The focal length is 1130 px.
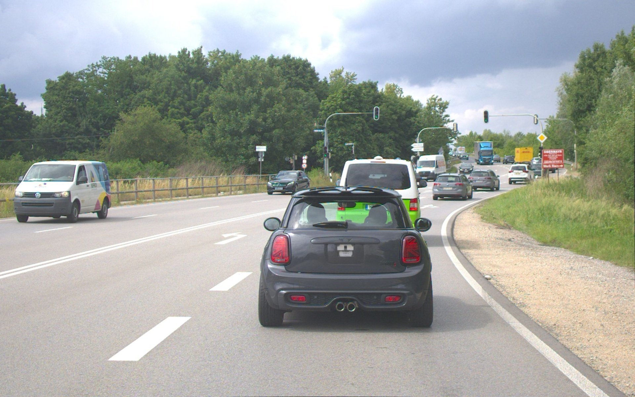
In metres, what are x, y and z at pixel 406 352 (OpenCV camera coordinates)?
(0.79, 1.37, 9.86)

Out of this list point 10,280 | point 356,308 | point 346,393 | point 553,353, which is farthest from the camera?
point 10,280

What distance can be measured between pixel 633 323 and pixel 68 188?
25.6m

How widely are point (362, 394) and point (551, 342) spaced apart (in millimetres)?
3061

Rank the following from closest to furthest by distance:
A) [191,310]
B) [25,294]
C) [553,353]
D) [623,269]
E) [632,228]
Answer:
[553,353] < [191,310] < [25,294] < [623,269] < [632,228]

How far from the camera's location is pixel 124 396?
795cm

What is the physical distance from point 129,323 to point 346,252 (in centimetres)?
263

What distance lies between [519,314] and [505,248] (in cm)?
1359

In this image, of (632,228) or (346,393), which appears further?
(632,228)

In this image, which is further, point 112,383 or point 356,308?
point 356,308

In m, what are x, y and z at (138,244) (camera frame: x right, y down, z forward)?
(-3.88, 1.10, 24.78)

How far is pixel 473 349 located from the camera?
32.8 ft

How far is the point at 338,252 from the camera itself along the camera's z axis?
1054cm

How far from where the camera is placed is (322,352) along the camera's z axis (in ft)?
32.3

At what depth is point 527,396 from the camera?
309 inches

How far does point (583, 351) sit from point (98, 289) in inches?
283

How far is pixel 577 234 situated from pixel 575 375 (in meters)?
21.9

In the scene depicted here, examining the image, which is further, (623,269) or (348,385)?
(623,269)

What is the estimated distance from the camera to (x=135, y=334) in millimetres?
10888

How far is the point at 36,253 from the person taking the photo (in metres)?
22.1

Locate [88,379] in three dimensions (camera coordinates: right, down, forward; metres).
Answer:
(-1.69, 1.37, 8.44)

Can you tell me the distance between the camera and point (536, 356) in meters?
9.59

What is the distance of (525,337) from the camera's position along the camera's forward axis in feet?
35.3
